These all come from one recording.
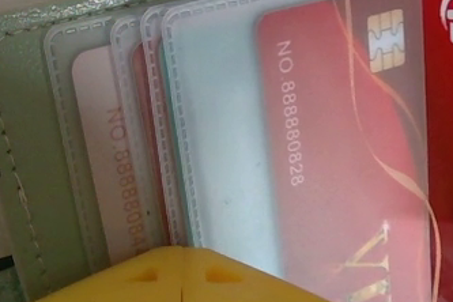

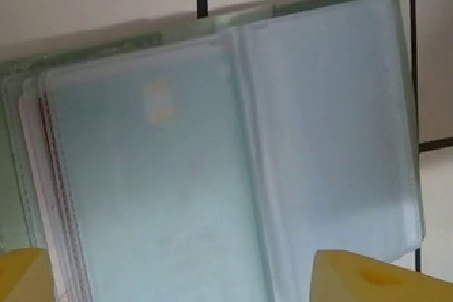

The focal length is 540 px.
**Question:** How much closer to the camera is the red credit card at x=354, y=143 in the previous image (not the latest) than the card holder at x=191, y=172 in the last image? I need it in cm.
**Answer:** 5.5cm

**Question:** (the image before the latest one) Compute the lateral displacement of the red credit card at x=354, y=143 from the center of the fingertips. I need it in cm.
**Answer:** right by 3.2cm

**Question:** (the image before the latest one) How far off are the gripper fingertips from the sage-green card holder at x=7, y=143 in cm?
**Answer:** 3.8cm

